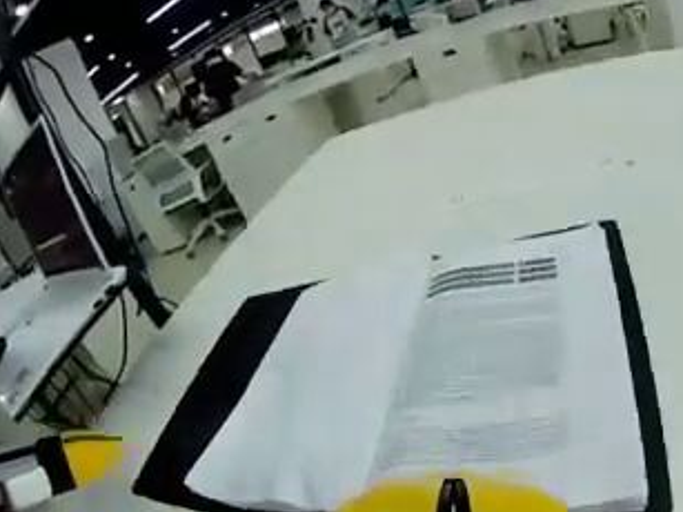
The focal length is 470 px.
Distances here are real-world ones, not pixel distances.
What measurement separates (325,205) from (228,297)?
0.244m

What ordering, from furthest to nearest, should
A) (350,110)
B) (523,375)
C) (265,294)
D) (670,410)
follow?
(350,110)
(265,294)
(523,375)
(670,410)

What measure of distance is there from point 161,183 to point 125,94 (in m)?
3.188

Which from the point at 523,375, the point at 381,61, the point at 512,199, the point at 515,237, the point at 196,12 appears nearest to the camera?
the point at 523,375

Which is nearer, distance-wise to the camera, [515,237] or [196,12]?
[515,237]

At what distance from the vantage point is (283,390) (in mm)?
442

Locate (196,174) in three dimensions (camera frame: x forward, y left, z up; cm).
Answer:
(320.7, 104.2, 57.1)

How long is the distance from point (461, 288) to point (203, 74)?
5.391 metres

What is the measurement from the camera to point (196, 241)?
360.2cm

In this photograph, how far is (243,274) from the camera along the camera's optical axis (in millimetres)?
748

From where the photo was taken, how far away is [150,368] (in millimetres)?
640

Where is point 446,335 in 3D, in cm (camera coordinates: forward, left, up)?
(38.8, -8.8, -6.7)

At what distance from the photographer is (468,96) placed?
1.072 m

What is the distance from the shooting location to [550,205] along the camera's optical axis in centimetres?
49.7

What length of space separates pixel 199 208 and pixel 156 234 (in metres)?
0.471

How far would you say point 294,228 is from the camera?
81.2 centimetres

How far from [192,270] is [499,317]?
9.951ft

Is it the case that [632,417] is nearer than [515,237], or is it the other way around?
[632,417]

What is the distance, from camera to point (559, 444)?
247mm

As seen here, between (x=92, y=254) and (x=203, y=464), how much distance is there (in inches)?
13.61

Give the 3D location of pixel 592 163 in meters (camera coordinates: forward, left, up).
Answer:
(0.537, -0.319, 0.125)

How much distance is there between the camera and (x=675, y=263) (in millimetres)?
329

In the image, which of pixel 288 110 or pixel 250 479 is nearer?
pixel 250 479
